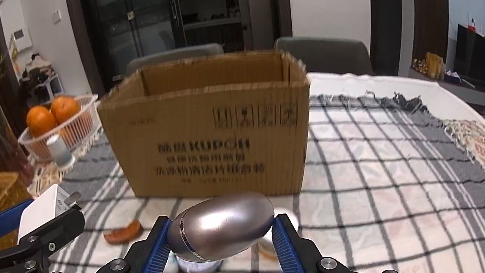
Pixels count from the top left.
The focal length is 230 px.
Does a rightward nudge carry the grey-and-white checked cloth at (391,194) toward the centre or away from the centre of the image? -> away from the centre
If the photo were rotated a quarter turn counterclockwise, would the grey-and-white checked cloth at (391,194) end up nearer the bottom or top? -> top
